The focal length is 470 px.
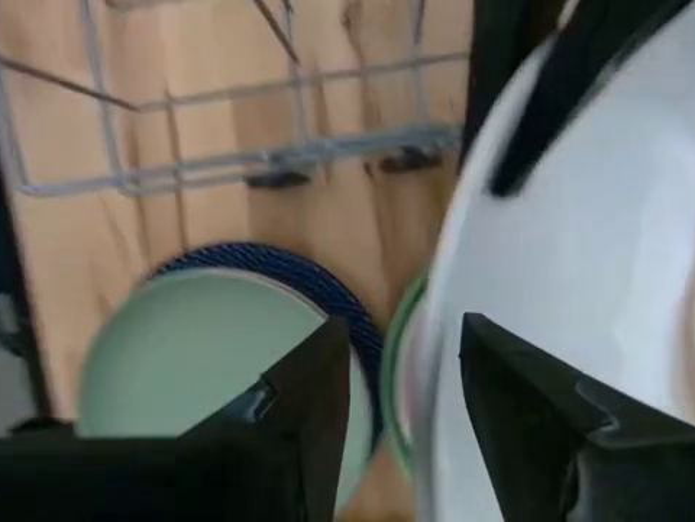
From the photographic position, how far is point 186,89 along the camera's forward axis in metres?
0.354

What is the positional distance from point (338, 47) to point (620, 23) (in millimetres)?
272

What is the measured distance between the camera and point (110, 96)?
35.9 centimetres

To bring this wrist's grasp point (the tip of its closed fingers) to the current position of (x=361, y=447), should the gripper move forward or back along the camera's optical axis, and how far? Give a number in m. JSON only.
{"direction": "forward", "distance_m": 0.209}

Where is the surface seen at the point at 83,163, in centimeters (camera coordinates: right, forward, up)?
(-20.4, 36.6, 7.6)

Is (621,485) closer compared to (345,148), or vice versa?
(621,485)

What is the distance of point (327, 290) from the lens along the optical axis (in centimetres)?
34.6

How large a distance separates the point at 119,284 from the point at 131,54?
176mm

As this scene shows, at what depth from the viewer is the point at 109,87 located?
35.8cm

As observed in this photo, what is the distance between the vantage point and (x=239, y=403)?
6.6 centimetres

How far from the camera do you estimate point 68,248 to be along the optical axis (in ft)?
1.225

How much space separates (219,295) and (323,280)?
0.243 ft

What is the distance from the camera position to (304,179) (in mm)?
353

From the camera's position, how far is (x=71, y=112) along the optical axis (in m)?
0.362

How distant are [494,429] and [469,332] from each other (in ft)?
0.065

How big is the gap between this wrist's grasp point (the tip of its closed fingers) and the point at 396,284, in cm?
24.8

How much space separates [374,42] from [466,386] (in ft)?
0.997

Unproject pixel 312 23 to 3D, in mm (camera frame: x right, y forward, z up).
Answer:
(-26, 342, 173)

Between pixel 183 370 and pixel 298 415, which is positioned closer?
pixel 298 415

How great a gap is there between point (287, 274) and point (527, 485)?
0.283 meters

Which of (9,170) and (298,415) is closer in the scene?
(298,415)

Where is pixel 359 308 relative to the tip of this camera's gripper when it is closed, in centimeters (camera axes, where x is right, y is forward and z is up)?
(-0.4, 23.8, -1.6)

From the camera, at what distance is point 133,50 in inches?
13.93

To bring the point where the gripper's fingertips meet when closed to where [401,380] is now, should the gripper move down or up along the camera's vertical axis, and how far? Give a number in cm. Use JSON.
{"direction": "down", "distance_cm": 6.7}

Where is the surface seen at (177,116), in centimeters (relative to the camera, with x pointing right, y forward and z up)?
(-12.8, 35.6, 10.9)
